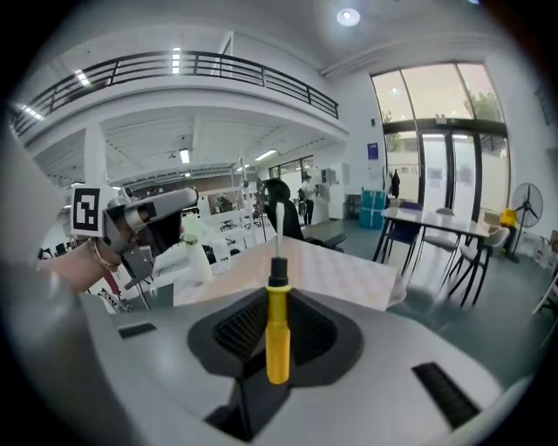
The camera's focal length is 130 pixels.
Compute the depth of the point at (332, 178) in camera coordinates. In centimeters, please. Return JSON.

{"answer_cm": 378}

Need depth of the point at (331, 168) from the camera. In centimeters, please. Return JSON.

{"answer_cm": 371}

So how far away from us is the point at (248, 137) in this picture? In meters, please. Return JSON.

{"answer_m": 3.17}

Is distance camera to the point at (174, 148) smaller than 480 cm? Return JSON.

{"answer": true}

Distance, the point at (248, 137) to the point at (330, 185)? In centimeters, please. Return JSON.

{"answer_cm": 278}

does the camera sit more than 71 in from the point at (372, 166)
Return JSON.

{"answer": true}

